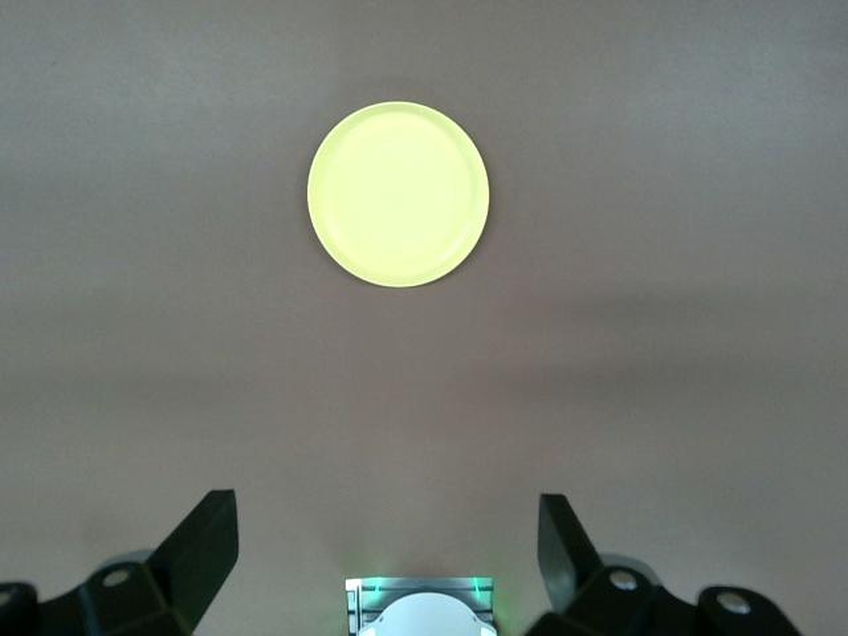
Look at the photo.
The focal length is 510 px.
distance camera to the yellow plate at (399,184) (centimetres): 52.9
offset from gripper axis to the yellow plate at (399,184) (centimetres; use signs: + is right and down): (-1.4, -15.6)
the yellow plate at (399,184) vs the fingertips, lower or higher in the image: higher
